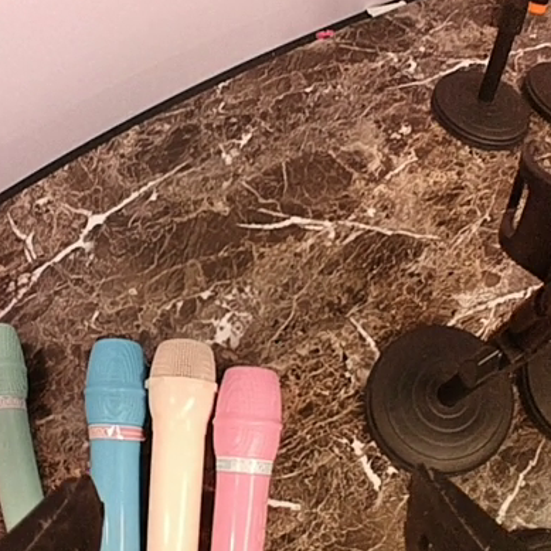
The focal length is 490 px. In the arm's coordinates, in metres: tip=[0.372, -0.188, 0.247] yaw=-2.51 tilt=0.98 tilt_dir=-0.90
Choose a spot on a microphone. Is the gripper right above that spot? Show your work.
Microphone: pixel (248, 405)
Spot straight below the gripper: (275, 512)
Gap right in the image ≈ -0.015 m
Gap up in the image ≈ 0.066 m
Image right, in the arm's axes = (cos(yaw), sin(yaw)) = (cos(-2.51), sin(-2.51)) = (-0.807, -0.590)
Image up, in the arm's axes = (-sin(yaw), cos(yaw)) = (0.590, -0.807)
Move = gap right × image right + gap up × image up = -0.015 × (-0.807, -0.590) + 0.066 × (0.590, -0.807) = (0.051, -0.044) m
New position = tip + move = (0.372, -0.188) + (0.051, -0.044) = (0.423, -0.232) m
Length of the move = √(0.051² + (-0.044)²) = 0.067 m
Lined up (within 0.02 m)? 0.067 ≥ 0.02, so no
